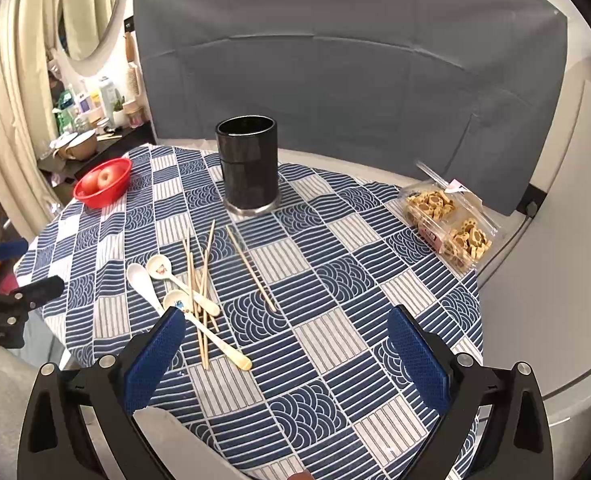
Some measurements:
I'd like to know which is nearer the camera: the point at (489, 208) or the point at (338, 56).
The point at (338, 56)

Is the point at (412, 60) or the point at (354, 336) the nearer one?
The point at (354, 336)

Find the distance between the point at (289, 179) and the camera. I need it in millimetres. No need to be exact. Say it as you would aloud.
Five hundred forty millimetres

